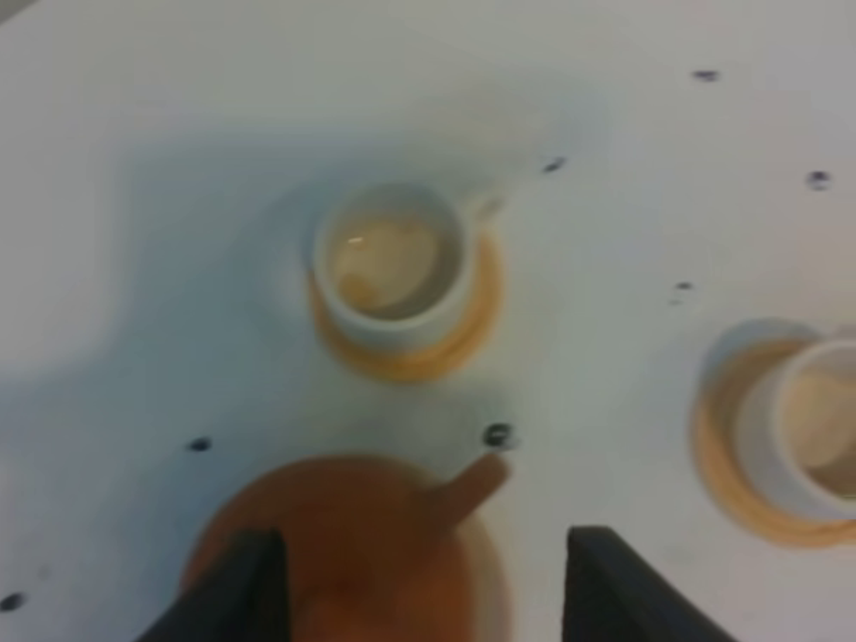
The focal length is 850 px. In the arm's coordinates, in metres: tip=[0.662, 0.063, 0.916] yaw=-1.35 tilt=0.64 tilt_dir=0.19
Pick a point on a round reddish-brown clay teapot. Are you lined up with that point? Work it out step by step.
Round reddish-brown clay teapot: at (381, 589)
Where the gripper would land, going straight down: (413, 552)
Error right in the picture ≈ -0.009 m
Error up in the picture ≈ -0.009 m
Picture right, in the arm's axes = (cos(yaw), sin(yaw)) = (cos(-1.35), sin(-1.35)) = (0.219, -0.976)
Picture up, in the arm's axes = (-sin(yaw), cos(yaw)) = (0.976, 0.219)
Move = error right · picture right + error up · picture up = -0.009 · (0.219, -0.976) + (-0.009) · (0.976, 0.219) = (-0.011, 0.007) m
New position = tip + move = (0.662, 0.063) + (-0.011, 0.007) = (0.651, 0.070) m
Length of the move = √((-0.011)² + 0.007²) = 0.013 m
Lined up (within 0.02 m)? 0.013 < 0.02, so yes
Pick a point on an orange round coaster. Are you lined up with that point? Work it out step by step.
Orange round coaster: at (719, 401)
Where the gripper would land, going straight down: (413, 552)
Error right in the picture ≈ 0.110 m
Error up in the picture ≈ 0.051 m
Picture right, in the arm's axes = (cos(yaw), sin(yaw)) = (cos(-1.35), sin(-1.35)) = (0.219, -0.976)
Picture up, in the arm's axes = (-sin(yaw), cos(yaw)) = (0.976, 0.219)
Move = error right · picture right + error up · picture up = 0.110 · (0.219, -0.976) + 0.051 · (0.976, 0.219) = (0.074, -0.096) m
New position = tip + move = (0.662, 0.063) + (0.074, -0.096) = (0.736, -0.033) m
Length of the move = √(0.074² + (-0.096)²) = 0.121 m
Lined up (within 0.02 m)? 0.121 ≥ 0.02, so no
